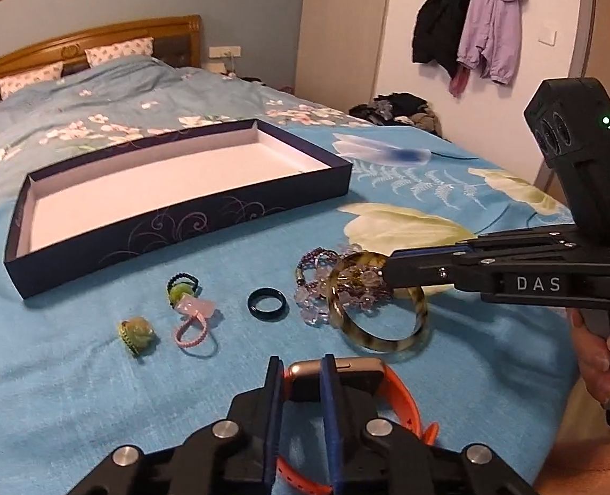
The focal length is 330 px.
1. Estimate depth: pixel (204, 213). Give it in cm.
It's about 22.8 cm away.
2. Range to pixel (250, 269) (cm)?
I'd say 21.1 cm.
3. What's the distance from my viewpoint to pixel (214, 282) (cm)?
Depth: 19.7 cm.
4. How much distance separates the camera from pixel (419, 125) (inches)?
About 63.5 in.
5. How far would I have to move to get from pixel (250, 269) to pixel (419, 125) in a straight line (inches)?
Somewhere around 66.6 in.
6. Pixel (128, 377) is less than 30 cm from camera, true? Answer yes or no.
yes
